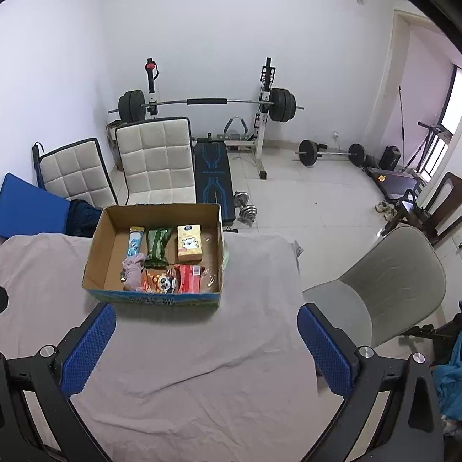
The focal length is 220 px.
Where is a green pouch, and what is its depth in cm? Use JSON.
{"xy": [157, 238], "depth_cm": 57.2}
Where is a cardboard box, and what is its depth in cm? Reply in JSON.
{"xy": [101, 275], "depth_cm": 52.7}
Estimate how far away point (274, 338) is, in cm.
46.3
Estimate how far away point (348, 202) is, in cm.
170.4
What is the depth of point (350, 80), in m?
1.349
